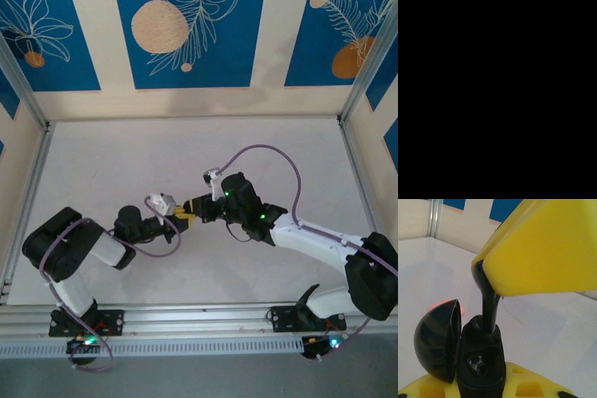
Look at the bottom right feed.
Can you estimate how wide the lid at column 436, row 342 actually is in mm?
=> The breadth of the lid at column 436, row 342 is about 21 millimetres.
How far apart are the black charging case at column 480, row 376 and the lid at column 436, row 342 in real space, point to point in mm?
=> The distance separating the black charging case at column 480, row 376 and the lid at column 436, row 342 is roughly 22 millimetres.
